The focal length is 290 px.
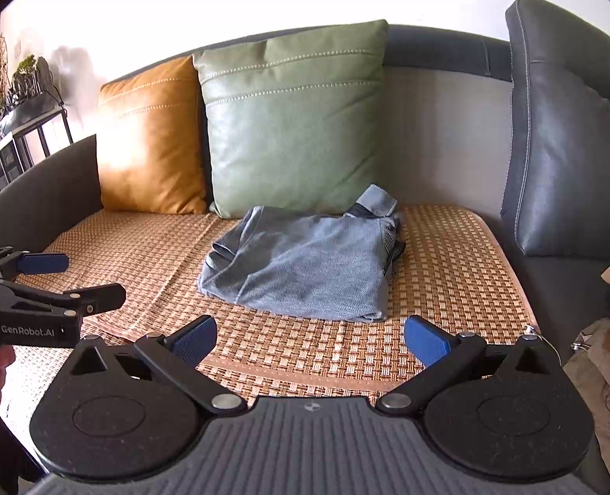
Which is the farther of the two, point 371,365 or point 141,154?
point 141,154

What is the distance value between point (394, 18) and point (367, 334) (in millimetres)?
591

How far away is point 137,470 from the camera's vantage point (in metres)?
0.03

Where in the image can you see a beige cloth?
[595,365]

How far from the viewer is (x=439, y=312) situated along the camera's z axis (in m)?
0.32

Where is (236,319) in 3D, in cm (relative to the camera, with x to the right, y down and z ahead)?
(-8.8, 9.1, 35.1)

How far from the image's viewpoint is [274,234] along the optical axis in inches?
17.08

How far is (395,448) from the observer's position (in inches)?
1.66

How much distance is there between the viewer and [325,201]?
501 millimetres

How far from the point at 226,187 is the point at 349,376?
44.3 cm

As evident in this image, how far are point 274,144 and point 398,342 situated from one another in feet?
1.25

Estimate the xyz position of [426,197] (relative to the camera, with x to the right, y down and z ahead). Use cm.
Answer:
(25.8, -10.9, 56.7)

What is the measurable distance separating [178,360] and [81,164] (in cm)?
101.0

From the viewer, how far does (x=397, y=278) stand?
386mm

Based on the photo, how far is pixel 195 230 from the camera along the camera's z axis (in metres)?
0.57

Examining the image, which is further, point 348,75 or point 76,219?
point 76,219

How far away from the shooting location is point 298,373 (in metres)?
0.27

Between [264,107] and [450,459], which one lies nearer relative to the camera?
[450,459]
